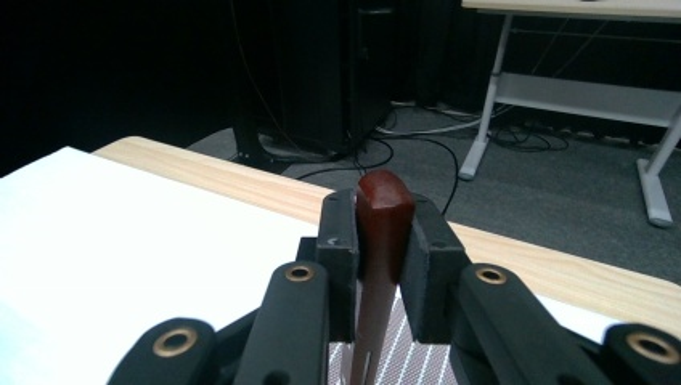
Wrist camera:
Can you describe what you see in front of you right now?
My black gripper is holding an object with a reddish-brown handle above a table with a light wood edge and a white surface. Behind it there is a grey carpeted floor with dark cables running across it. Another table with pale metal legs stands in the background on the right, against a dark backdrop.
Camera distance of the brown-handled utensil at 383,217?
8 centimetres
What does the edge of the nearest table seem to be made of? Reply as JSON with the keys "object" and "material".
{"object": "table edge", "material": "light wood or wood-look laminate"}
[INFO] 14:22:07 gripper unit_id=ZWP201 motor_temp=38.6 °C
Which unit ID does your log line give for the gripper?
The log line gives the gripper's unit ID as ZWP201.
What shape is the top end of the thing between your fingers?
Rounded, with flattened sides
